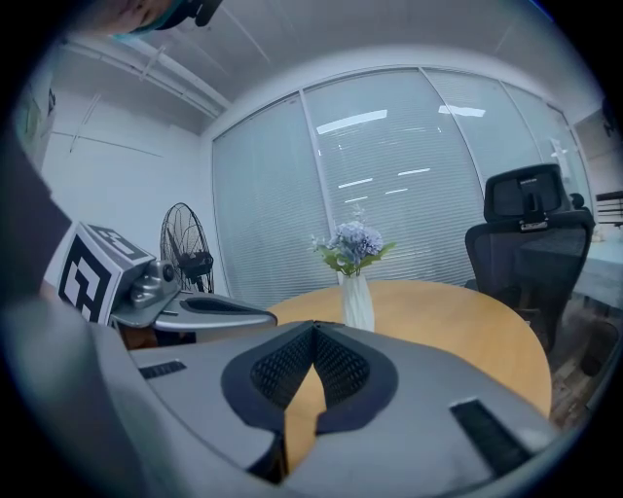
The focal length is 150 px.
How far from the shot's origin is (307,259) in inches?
41.52

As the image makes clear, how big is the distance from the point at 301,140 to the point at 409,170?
2.705ft

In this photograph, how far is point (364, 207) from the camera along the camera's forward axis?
908 millimetres

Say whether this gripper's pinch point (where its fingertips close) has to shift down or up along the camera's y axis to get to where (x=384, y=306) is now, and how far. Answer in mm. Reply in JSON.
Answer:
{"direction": "down", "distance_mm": 196}

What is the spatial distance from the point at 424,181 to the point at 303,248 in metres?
0.95

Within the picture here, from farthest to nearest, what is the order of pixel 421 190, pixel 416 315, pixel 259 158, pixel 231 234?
pixel 231 234 → pixel 259 158 → pixel 421 190 → pixel 416 315

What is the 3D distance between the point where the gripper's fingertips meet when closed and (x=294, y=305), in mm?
673

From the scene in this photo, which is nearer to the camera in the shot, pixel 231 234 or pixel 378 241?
pixel 378 241

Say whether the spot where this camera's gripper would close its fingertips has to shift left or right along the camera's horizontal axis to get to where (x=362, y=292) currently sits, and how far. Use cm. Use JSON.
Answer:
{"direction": "right", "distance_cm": 11.6}

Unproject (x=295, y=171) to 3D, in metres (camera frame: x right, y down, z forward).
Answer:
(-0.123, -0.564, 1.041)

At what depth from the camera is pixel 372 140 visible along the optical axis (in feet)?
2.78

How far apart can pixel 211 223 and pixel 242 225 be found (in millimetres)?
418

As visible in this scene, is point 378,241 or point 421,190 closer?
point 378,241

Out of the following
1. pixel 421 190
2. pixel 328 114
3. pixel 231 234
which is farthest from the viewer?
pixel 231 234

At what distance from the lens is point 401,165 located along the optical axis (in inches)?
31.71

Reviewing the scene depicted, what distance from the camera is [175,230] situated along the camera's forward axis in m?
0.84

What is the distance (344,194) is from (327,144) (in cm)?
40.9

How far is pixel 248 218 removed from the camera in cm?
119.8

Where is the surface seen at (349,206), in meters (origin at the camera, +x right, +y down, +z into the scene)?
(0.254, -0.260, 0.938)

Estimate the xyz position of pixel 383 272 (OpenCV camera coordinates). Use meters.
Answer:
(0.467, 0.177, 0.897)

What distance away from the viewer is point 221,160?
1300 millimetres

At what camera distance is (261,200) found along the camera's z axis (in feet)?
3.77

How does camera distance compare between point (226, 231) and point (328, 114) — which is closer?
point (328, 114)

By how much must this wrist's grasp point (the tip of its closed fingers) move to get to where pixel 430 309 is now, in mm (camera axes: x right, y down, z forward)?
(435, 178, 311)

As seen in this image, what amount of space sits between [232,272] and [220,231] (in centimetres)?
43.3

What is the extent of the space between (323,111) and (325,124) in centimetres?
14.2

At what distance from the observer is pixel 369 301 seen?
0.979 feet
